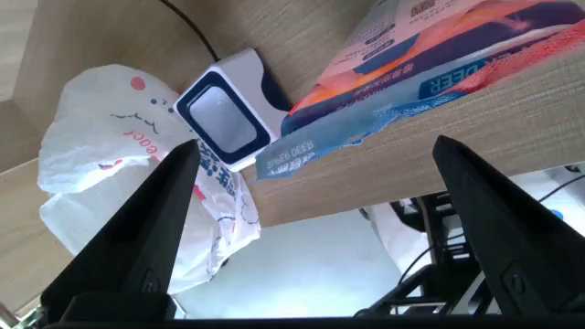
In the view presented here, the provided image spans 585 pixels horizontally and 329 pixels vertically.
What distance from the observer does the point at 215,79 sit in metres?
0.285

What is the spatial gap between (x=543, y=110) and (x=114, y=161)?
16.29 inches

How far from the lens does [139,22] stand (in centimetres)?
38.6

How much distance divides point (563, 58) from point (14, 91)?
33.63 inches

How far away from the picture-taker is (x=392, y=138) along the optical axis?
283 mm

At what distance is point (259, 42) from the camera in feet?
1.011

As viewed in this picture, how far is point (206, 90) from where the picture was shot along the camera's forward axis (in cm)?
29.7

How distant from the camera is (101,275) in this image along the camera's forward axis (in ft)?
0.224

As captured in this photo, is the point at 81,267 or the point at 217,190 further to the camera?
the point at 217,190

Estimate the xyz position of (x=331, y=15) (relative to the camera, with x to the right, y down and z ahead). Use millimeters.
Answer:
(34, -128, 260)

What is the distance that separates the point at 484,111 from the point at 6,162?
87.0 cm

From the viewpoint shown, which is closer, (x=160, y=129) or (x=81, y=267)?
(x=81, y=267)

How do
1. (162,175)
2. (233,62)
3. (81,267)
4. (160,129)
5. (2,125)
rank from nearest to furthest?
(81,267) < (162,175) < (233,62) < (160,129) < (2,125)

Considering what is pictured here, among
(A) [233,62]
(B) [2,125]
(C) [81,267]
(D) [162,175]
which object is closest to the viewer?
(C) [81,267]

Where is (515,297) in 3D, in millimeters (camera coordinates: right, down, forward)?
(59, 36, 78)

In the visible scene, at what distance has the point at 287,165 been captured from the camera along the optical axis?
0.513 ft

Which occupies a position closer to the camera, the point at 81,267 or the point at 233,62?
the point at 81,267

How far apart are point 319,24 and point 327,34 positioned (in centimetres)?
1.2

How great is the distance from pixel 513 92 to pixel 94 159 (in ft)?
1.398

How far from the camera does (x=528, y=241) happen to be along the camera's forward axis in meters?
0.072

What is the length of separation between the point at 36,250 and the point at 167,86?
1.886 feet

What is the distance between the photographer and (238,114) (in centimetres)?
29.6

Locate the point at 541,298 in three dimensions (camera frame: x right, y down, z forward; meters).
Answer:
(0.058, 0.032, 0.069)
